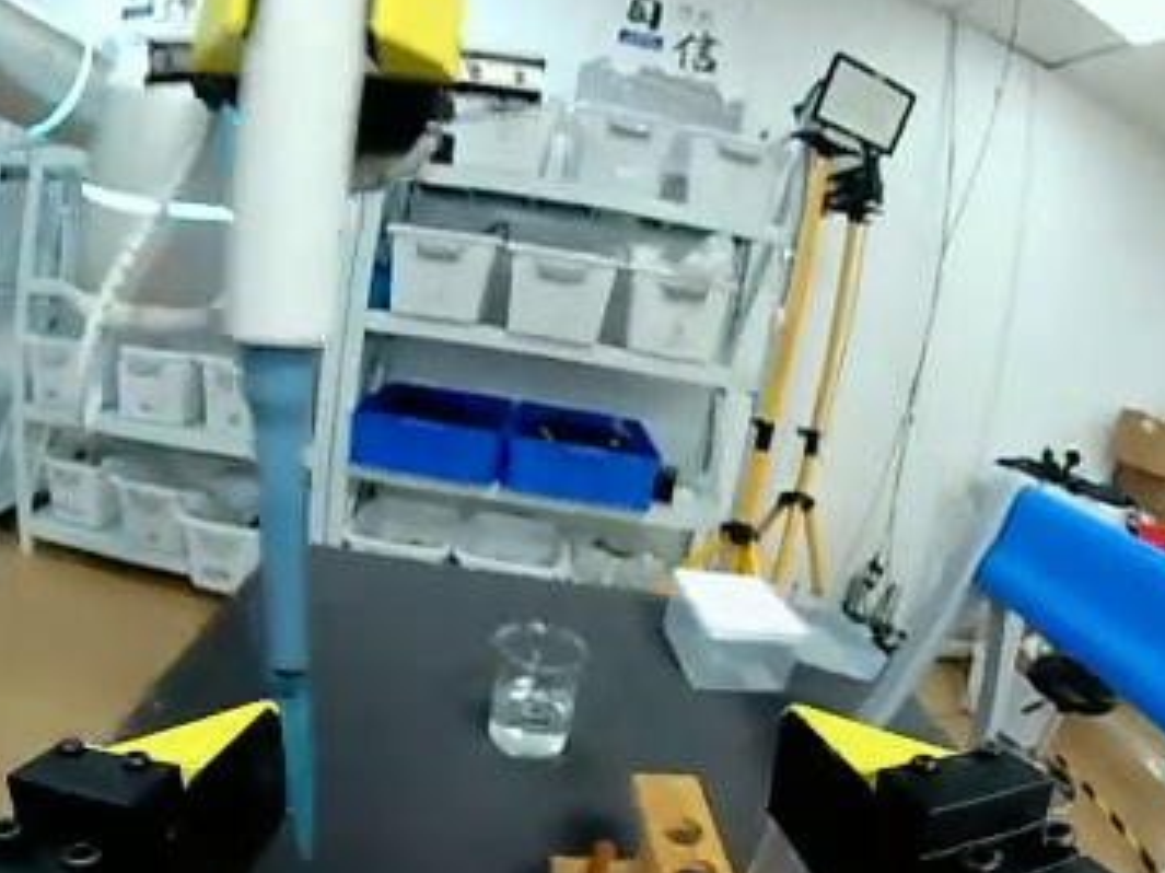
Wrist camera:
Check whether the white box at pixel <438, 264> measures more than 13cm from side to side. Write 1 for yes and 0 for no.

1

